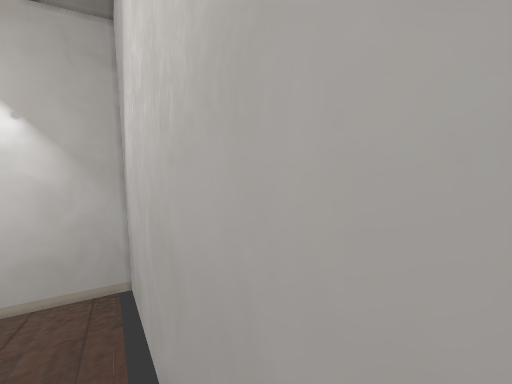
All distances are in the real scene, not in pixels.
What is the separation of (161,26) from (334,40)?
1.829 feet

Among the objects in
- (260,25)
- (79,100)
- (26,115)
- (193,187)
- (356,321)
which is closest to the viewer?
(356,321)

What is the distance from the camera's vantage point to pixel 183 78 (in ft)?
1.42

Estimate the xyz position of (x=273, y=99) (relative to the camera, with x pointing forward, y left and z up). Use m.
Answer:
(0.206, -0.014, 0.074)

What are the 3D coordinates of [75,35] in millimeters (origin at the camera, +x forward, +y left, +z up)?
(2270, 1598, 1386)

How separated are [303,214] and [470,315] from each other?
0.10 meters

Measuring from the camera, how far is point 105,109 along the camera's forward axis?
7.630ft

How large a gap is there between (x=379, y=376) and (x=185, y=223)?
39.5cm

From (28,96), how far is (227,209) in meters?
2.64

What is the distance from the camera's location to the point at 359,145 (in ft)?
0.45

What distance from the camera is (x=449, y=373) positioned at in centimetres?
10.6

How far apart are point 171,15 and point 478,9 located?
1.726ft

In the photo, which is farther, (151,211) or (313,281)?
(151,211)

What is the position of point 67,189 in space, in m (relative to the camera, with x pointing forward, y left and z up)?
(2.128, 1.565, 0.021)

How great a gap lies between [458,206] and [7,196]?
269.3cm

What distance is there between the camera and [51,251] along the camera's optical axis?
6.683 feet

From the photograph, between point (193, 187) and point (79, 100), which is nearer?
point (193, 187)

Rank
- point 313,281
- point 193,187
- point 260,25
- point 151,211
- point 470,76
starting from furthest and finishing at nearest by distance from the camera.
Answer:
1. point 151,211
2. point 193,187
3. point 260,25
4. point 313,281
5. point 470,76

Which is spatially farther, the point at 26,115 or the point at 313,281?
the point at 26,115

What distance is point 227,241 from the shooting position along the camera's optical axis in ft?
1.00

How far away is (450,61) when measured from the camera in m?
0.10

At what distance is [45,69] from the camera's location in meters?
2.14

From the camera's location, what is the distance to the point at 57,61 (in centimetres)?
218.5
